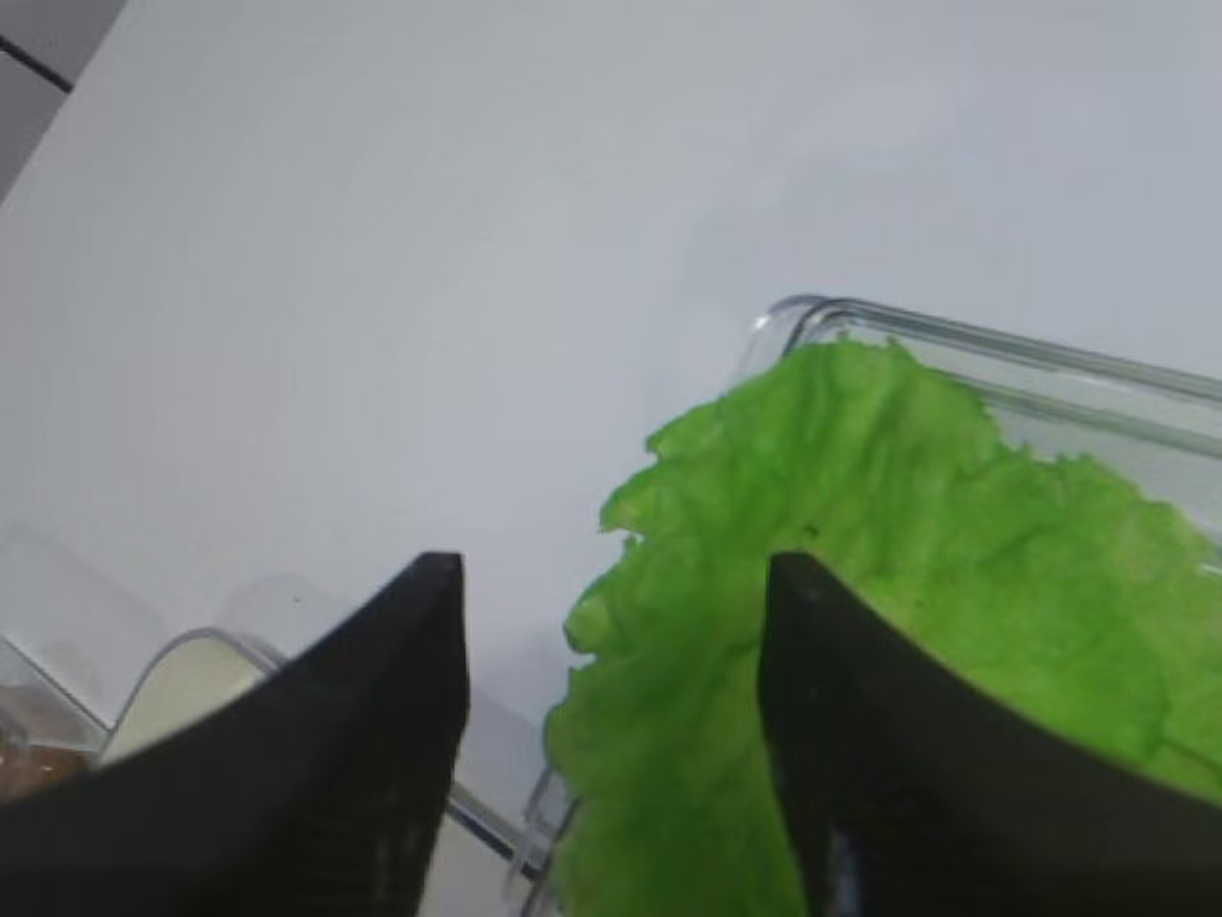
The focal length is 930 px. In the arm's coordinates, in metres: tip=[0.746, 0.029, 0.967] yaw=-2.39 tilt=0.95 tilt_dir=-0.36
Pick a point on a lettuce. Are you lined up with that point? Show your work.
Lettuce: at (1058, 587)
Going straight down, the gripper lands at: (722, 665)
Error right in the picture ≈ 0.046 m
Error up in the picture ≈ 0.019 m
Picture right, in the arm's axes = (cos(yaw), sin(yaw)) = (cos(-2.39), sin(-2.39)) = (-0.731, -0.683)
Picture up, in the arm's axes = (-sin(yaw), cos(yaw)) = (0.683, -0.731)
Move = error right · picture right + error up · picture up = 0.046 · (-0.731, -0.683) + 0.019 · (0.683, -0.731) = (-0.021, -0.045) m
New position = tip + move = (0.746, 0.029) + (-0.021, -0.045) = (0.725, -0.016) m
Length of the move = √((-0.021)² + (-0.045)²) = 0.050 m
Lined up (within 0.02 m)? 0.050 ≥ 0.02, so no
